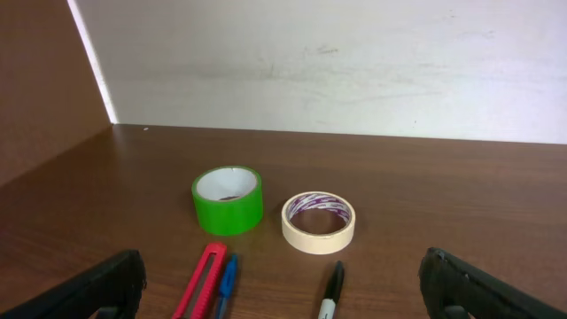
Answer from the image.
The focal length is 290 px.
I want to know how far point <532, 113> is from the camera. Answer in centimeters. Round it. In camera coordinates, point <532, 113> has a depth of 54cm.
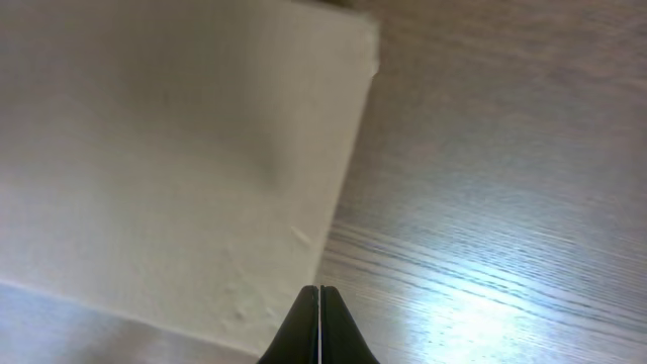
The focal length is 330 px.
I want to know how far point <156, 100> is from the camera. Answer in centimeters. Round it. In camera coordinates, point <156, 100> has a depth of 24cm.
